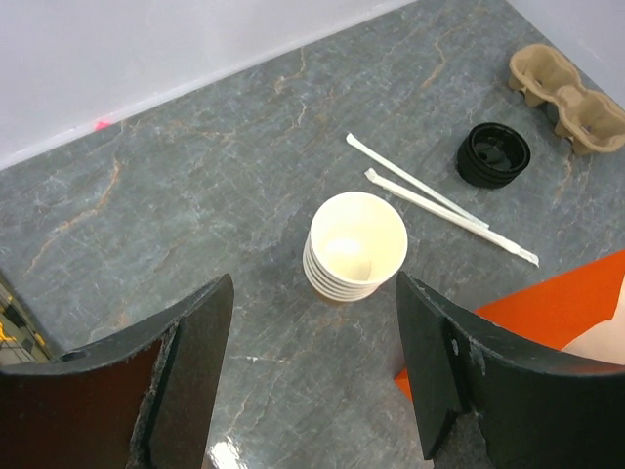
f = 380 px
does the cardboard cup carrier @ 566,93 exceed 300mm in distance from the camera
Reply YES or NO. YES
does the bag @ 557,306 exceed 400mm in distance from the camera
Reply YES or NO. NO
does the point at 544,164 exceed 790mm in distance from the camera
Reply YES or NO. NO
